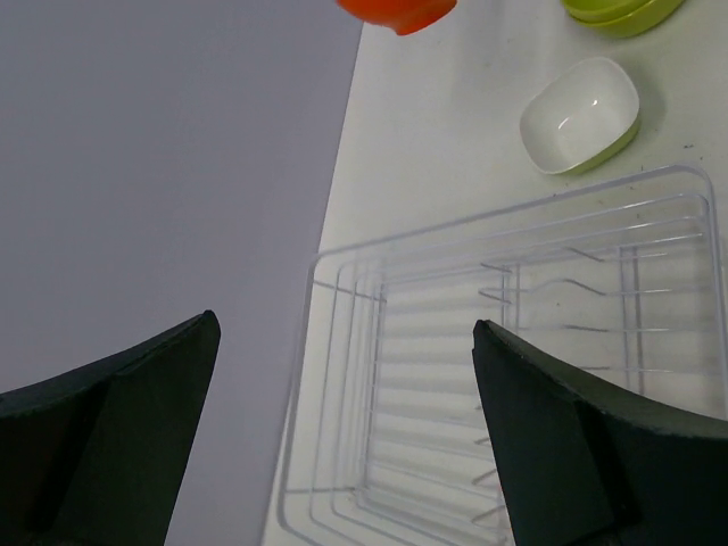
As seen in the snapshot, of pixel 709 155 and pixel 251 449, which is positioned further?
pixel 251 449

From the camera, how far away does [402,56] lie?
2.332 feet

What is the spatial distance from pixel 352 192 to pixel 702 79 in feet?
1.511

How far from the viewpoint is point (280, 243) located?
703mm

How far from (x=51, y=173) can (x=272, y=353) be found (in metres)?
0.370

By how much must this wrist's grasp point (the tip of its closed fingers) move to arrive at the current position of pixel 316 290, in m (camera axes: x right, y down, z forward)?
(-0.068, 0.006, 0.576)

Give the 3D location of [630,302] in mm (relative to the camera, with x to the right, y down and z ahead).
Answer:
(230, 22, 378)

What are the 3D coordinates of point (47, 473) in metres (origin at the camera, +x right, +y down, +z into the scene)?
(-0.051, 0.032, 0.071)

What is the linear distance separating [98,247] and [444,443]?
463 millimetres

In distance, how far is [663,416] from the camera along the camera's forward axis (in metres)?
0.073

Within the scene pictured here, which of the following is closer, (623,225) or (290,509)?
(623,225)

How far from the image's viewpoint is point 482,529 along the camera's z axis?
42.3cm

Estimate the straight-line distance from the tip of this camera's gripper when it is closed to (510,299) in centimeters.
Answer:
35.2

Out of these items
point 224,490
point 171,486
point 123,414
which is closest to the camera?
point 123,414

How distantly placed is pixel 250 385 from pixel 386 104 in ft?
1.592

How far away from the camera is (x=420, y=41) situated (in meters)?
0.685

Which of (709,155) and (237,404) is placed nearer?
(709,155)

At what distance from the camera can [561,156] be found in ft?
1.481

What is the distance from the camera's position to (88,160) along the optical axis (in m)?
0.527

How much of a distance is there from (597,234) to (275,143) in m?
0.489

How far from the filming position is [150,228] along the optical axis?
573mm

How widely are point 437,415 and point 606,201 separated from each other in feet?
0.918

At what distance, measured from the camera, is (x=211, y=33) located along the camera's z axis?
0.634 metres

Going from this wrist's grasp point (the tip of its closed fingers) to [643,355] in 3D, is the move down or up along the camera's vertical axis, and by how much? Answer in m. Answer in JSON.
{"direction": "down", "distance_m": 0.047}

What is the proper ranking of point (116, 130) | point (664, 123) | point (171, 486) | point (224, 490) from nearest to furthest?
point (171, 486) → point (664, 123) → point (116, 130) → point (224, 490)

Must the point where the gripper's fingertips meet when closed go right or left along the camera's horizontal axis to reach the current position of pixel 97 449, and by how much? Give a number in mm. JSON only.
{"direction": "left", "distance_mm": 45}

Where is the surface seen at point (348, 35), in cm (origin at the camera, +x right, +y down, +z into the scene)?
(-2.5, -43.9, 80.8)
